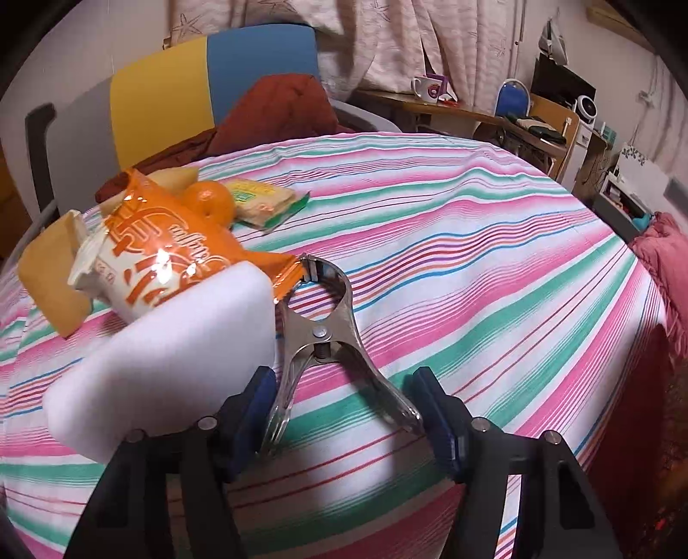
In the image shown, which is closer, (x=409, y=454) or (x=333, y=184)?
(x=409, y=454)

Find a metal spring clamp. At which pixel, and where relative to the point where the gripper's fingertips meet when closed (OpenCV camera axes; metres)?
(327, 340), offset (-0.008, -0.019, -0.010)

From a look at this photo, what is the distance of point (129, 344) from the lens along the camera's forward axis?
65 mm

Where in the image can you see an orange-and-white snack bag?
(164, 258)

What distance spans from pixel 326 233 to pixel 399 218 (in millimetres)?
65

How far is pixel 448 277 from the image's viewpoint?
0.17 metres

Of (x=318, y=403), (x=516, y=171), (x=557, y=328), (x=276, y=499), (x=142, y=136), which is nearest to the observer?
(x=276, y=499)

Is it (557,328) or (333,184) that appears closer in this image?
(557,328)

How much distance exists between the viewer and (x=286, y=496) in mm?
86

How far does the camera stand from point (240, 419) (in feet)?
0.25

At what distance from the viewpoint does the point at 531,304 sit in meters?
0.15

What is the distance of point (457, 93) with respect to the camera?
2.816 ft

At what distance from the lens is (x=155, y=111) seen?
513mm

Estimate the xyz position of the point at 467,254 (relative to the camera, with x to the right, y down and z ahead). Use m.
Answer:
(0.095, -0.036, 0.184)

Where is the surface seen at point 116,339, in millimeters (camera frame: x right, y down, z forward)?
(-75, 12, 64)

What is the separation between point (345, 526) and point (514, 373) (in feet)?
0.38

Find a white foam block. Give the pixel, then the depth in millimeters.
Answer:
(172, 344), 75 millimeters

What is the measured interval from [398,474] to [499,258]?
0.17 meters

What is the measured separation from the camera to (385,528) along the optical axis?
7.7cm

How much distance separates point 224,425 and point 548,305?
0.21 m
